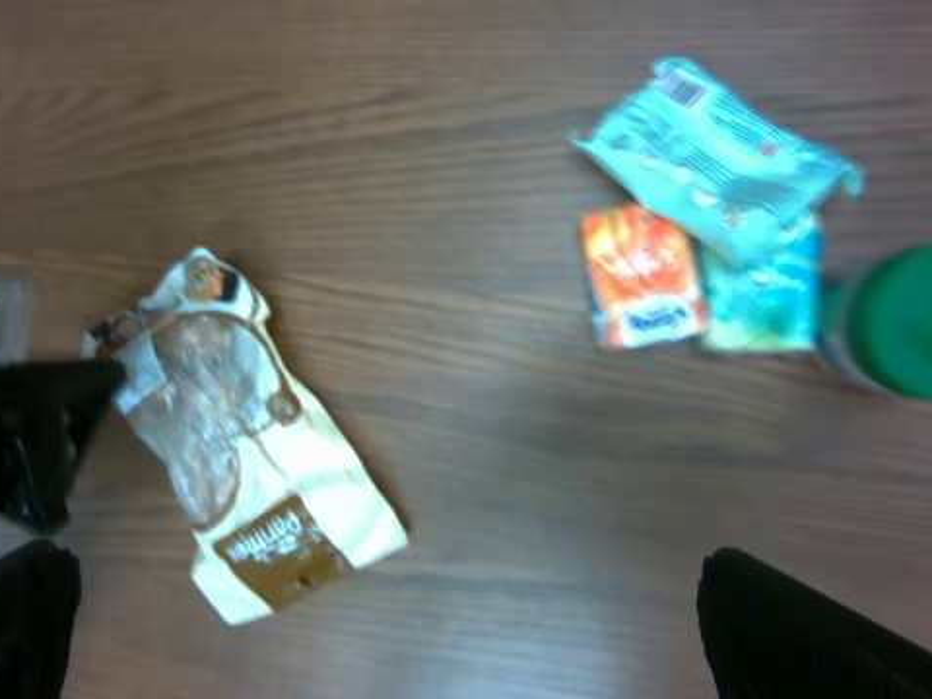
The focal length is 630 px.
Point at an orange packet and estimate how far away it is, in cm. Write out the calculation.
Pixel: (649, 311)
Edge pixels: (632, 204), (655, 342)
Size in the image = √((655 − 632)² + (342 − 204)²) = 140 px
Real size ≈ 7.4 cm
Depth = focal length × real size ÷ size in the image = 630 × 7.4 ÷ 140 = 33.3 cm
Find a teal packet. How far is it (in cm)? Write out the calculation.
Pixel: (719, 171)
Edge pixels: (678, 221), (751, 109)
Size in the image = √((751 − 678)² + (221 − 109)²) = 134 px
Real size ≈ 6.6 cm
Depth = focal length × real size ÷ size in the image = 630 × 6.6 ÷ 134 = 31.0 cm
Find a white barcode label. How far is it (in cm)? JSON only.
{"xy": [684, 90], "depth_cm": 32.3}
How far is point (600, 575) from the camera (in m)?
0.367
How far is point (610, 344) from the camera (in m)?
0.336
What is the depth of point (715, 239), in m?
0.298
